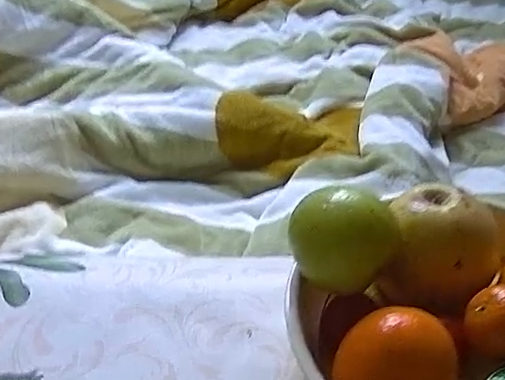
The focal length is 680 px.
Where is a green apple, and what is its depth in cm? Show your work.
Position in the image: (344, 230)
Opposite edges: (307, 279), (371, 194)
Apparent size = √((371 − 307)² + (279 − 194)²) = 106 px
Physical size ≈ 5.1 cm
Distance = focal length × physical size ÷ apparent size = 680 × 5.1 ÷ 106 = 32.7 cm
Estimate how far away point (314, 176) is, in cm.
67.8
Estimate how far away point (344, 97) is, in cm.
85.1
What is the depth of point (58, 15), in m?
0.850
